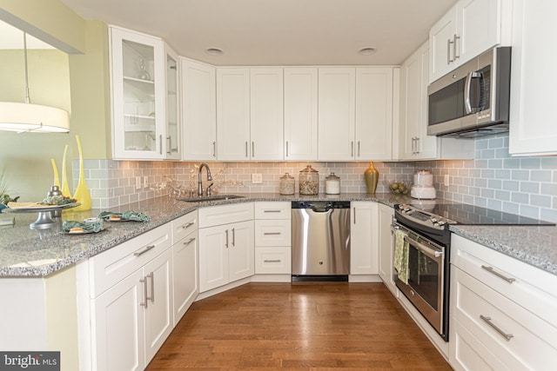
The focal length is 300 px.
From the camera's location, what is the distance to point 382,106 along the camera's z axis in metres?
3.36

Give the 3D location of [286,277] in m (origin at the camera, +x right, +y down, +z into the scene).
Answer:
(0.09, 1.00, 3.26)

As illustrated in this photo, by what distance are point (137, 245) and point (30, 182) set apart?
2125 millimetres

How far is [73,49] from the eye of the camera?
7.17 feet

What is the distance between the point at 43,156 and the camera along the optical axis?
115 inches

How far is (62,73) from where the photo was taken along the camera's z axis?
8.89 ft

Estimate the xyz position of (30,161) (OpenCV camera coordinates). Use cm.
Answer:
(-240, -24, 291)

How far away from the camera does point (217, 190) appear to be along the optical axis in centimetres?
368

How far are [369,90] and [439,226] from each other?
2045 millimetres

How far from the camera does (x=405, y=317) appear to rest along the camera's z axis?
8.08 ft

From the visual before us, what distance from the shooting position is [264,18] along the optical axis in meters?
2.25

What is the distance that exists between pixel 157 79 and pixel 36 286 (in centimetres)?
201

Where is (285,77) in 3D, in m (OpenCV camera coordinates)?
(0.07, -1.20, 3.36)

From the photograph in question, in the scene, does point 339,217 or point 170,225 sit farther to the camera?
point 339,217

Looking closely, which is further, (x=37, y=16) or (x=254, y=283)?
(x=254, y=283)

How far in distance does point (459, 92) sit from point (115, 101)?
2.52 meters

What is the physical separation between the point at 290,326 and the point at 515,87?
6.94 feet

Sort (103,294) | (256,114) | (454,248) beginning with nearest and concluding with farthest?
(103,294) < (454,248) < (256,114)

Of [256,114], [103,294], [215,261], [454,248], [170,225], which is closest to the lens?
[103,294]

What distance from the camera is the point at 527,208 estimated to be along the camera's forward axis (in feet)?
6.30

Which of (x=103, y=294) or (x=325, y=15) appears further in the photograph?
(x=325, y=15)

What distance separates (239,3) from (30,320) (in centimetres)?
207

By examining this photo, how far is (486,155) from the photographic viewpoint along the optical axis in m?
2.34
